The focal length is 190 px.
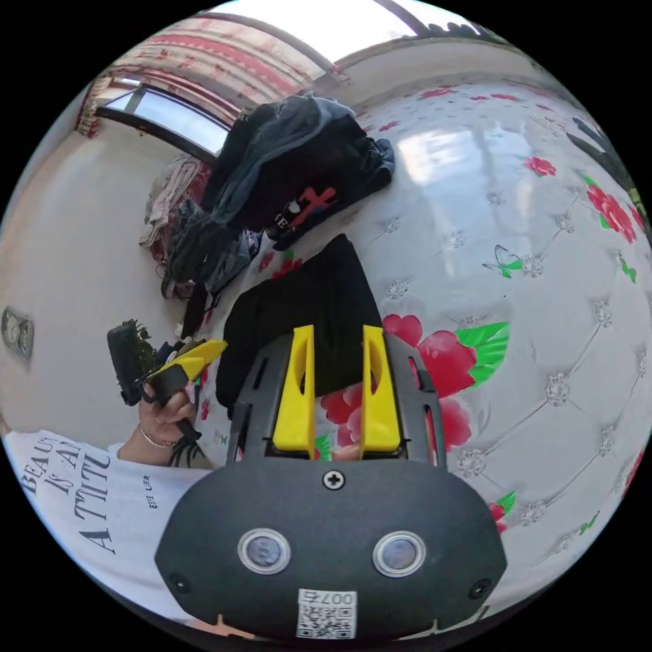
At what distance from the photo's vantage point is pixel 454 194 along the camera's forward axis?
0.247 m

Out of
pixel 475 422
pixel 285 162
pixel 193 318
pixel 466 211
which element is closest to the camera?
pixel 475 422

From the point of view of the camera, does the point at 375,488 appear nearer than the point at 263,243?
Yes

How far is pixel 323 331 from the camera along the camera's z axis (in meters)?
0.322

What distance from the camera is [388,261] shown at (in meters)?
0.304

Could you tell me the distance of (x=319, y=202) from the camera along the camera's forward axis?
16.49 inches

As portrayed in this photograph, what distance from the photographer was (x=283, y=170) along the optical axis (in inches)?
12.68

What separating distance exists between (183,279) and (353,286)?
77.2 cm

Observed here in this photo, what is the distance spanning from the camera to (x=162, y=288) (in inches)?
42.02

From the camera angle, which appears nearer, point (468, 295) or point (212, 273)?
point (468, 295)

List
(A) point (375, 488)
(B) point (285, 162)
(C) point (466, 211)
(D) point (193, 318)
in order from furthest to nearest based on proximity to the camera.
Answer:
(D) point (193, 318) → (B) point (285, 162) → (C) point (466, 211) → (A) point (375, 488)

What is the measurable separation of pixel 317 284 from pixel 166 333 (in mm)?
1496

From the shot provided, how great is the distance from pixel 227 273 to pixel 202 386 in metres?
0.497

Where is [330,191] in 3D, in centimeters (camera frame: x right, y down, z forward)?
(1.6, -33.8, 39.1)

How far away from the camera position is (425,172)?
0.303 metres

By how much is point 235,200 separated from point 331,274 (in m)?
0.301

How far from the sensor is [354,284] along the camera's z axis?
0.998 ft

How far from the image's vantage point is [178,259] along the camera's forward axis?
59.9 cm

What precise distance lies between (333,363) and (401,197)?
1.200 feet

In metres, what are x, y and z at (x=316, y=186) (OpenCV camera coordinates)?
(-0.018, -0.346, 0.382)

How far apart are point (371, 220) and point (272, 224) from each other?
0.924 ft

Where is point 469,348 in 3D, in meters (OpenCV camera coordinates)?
(0.173, 0.021, 0.186)

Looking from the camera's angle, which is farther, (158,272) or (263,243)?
(158,272)
